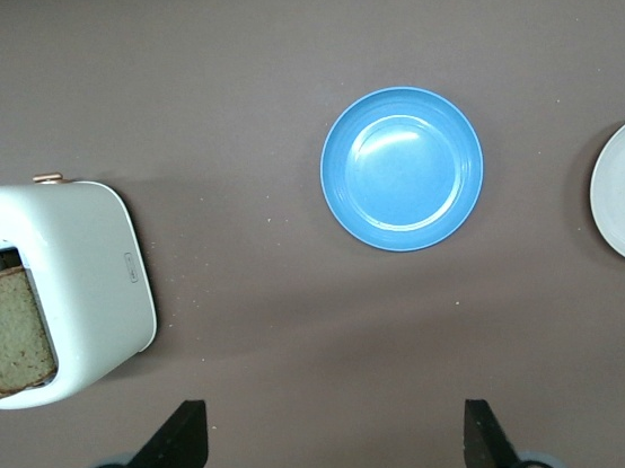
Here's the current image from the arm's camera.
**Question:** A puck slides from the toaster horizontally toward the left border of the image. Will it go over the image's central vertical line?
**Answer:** no

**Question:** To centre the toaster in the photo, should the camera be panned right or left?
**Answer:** left

